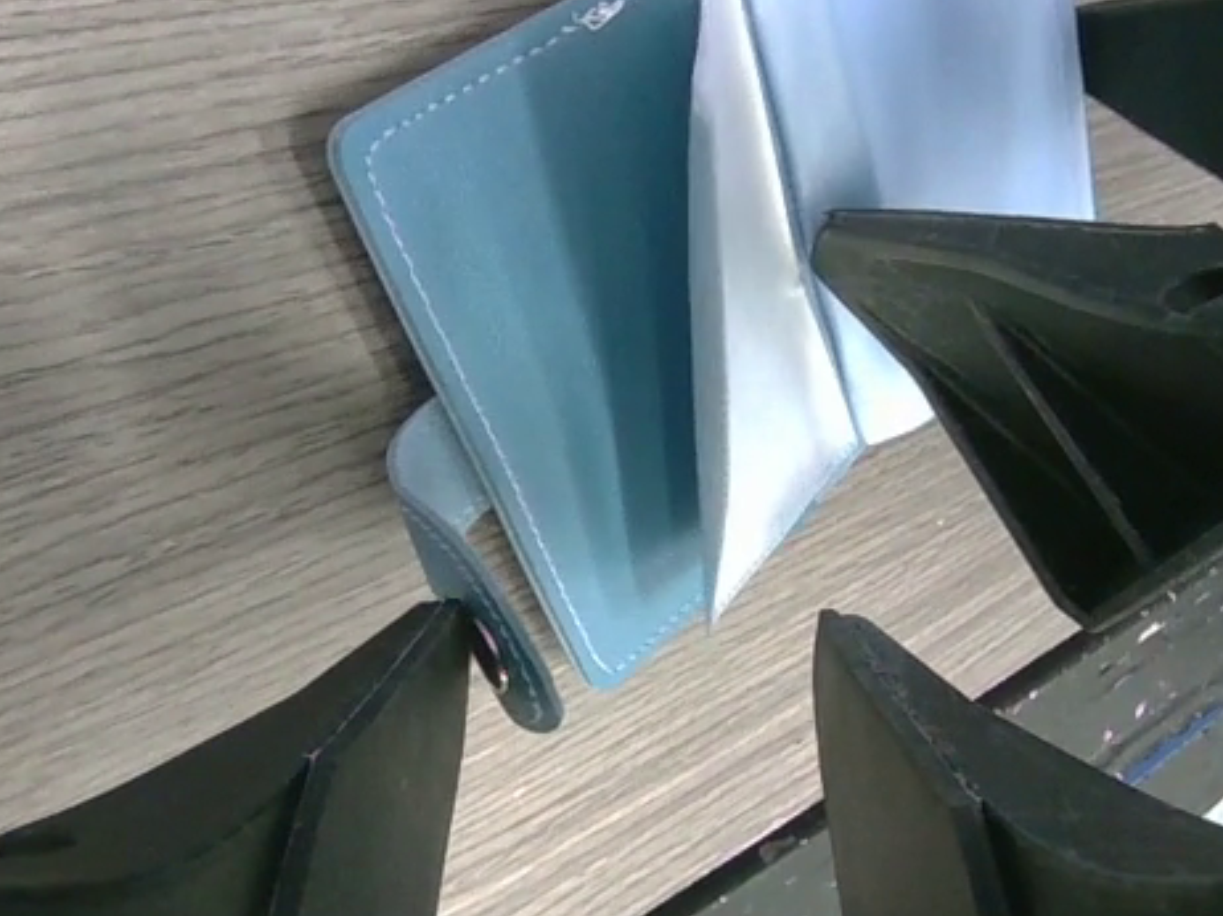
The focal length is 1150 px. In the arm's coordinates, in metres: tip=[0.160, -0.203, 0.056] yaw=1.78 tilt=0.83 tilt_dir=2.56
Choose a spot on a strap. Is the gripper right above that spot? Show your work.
Strap: at (435, 475)
Where the gripper would land: (472, 539)
Gap right in the image ≈ -0.006 m
Gap up in the image ≈ 0.011 m
Image right, in the arm's axes = (cos(yaw), sin(yaw)) = (cos(1.78), sin(1.78)) = (-0.208, 0.978)
Image up, in the arm's axes = (-sin(yaw), cos(yaw)) = (-0.978, -0.208)
Move = gap right * image right + gap up * image up = -0.006 * (-0.208, 0.978) + 0.011 * (-0.978, -0.208) = (-0.010, -0.008) m
Target = tip + move = (0.160, -0.203) + (-0.010, -0.008) = (0.150, -0.211) m
Distance to move = sqrt((-0.010)^2 + (-0.008)^2) = 0.013 m
Lined up (within 0.02 m)? 0.013 < 0.02, so yes
